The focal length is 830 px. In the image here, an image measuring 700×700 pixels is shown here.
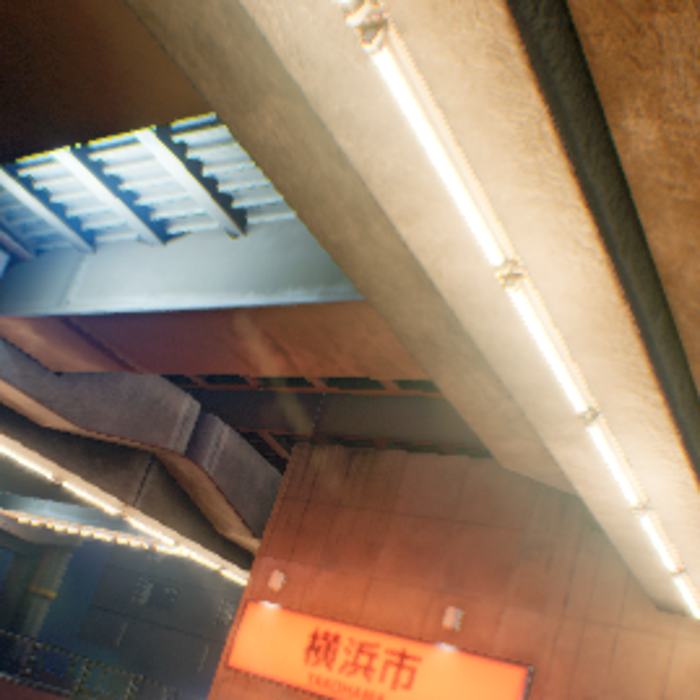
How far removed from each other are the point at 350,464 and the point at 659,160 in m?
13.8

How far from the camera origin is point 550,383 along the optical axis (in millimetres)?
8431

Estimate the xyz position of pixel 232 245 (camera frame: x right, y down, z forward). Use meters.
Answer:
(-1.84, -1.50, 13.02)

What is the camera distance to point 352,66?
554cm

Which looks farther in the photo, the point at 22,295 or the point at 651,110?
the point at 22,295

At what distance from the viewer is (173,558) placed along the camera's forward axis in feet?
178

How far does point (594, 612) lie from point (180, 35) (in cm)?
1248

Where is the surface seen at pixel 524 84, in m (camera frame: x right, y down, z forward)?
(0.97, -1.48, 5.31)

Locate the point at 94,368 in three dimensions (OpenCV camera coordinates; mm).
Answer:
(-5163, 423, 16445)

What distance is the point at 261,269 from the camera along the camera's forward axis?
489 inches

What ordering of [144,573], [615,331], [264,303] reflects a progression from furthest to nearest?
[144,573] > [264,303] > [615,331]

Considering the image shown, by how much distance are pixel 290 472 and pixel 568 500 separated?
22.3ft

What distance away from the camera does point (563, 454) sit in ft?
32.2

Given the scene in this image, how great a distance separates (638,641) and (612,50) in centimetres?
1167

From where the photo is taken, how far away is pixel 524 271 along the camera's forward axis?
690 cm

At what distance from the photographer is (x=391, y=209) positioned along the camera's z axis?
6.69 meters

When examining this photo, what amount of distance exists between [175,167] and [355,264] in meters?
4.35

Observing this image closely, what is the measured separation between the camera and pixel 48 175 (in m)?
13.8

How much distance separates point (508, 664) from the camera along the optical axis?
49.4 feet

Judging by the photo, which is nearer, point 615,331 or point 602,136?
point 602,136

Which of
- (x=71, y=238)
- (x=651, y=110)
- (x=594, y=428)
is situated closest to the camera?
(x=651, y=110)

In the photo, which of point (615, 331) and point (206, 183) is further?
point (206, 183)

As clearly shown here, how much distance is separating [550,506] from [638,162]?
1120 centimetres
